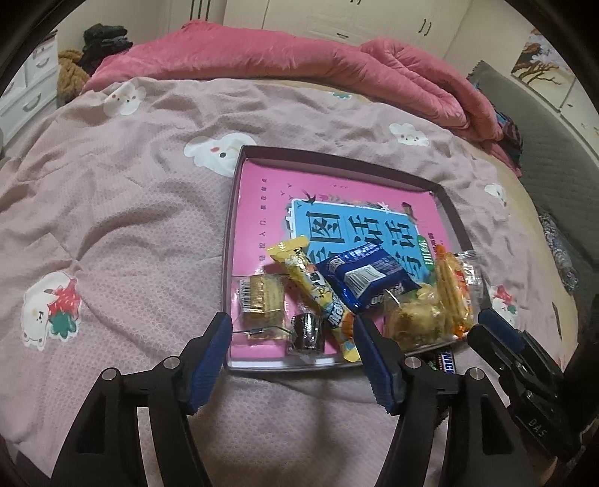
What's the depth to the point at 222,320, in cm? Leave out the unit.
11
Given the point at 261,153 and the point at 331,274, return the one closer to the camera.
point at 331,274
For the point at 345,274 and the point at 241,402, which is farther from the camera?
point at 345,274
i need the depth for the point at 305,267
Measure in cm. Leave out the unit.
18
does the point at 110,317 exceed 6.6 centimetres in distance from the camera
Write 1 for yes and 0 for no.
1
What distance is there between the point at 331,274 and the point at 110,317, in cm? Leave out the unit.
19
How far does the point at 222,320 sit from the point at 261,153, in cm? Leave out the unit.
21
